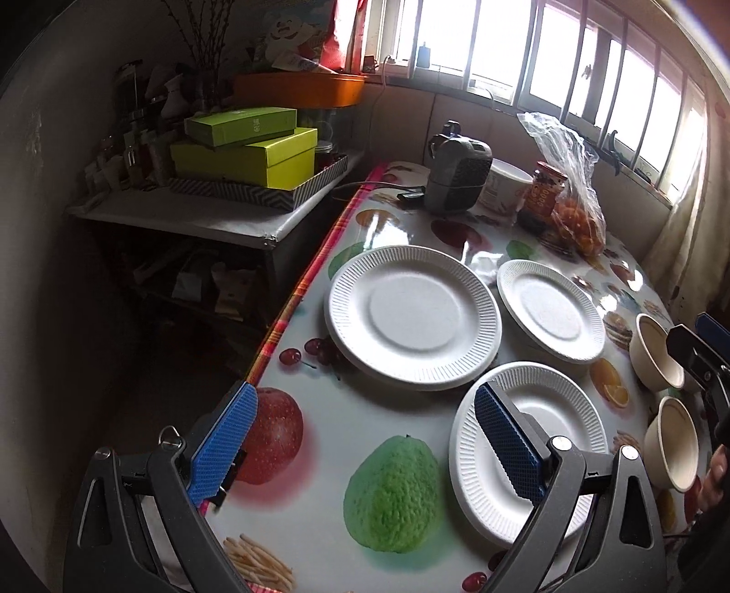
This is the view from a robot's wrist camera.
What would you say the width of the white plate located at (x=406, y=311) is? About 0.171 meters, judging by the image.
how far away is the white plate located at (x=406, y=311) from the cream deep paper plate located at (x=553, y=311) Straight line: 0.199 meters.
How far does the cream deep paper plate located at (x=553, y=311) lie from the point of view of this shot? About 0.297 meters.
